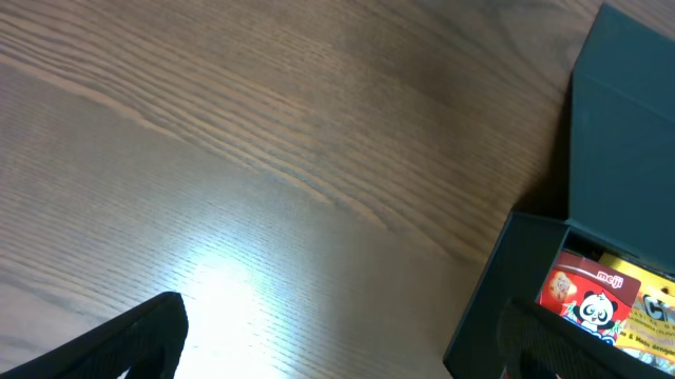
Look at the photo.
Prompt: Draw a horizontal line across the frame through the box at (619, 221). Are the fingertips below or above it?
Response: The fingertips appear below the box at (619, 221) in the frame.

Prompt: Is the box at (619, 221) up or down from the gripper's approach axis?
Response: Move down.

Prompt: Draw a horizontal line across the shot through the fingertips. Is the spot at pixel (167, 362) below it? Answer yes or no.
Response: Yes.

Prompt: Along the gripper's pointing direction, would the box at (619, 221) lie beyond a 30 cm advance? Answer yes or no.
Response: No

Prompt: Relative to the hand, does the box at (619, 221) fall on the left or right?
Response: Easy: right.

